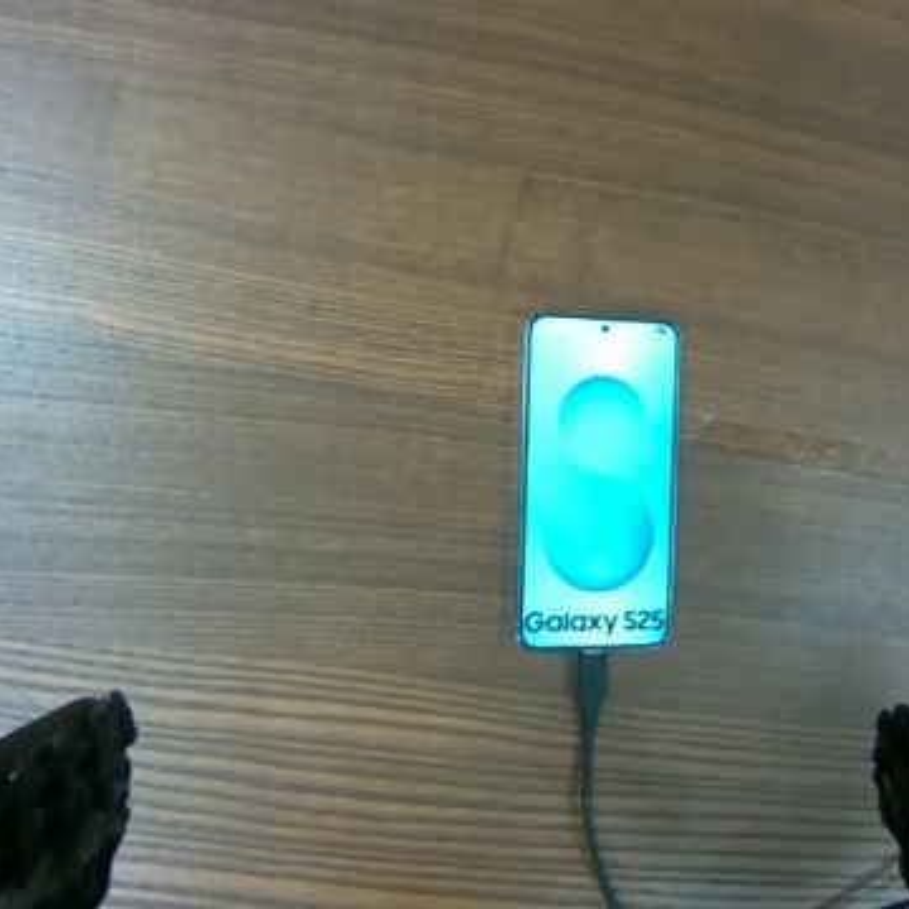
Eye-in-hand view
<question>how far sideways is the phone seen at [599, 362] from the tool tip
(Unit: centimeters)</question>
<answer>right 3.5 centimetres</answer>
<question>If the hand keeps moving straight where it points, how far until the fingertips are level with the phone? (Unit: centimeters)</question>
<answer>roughly 26.7 centimetres</answer>
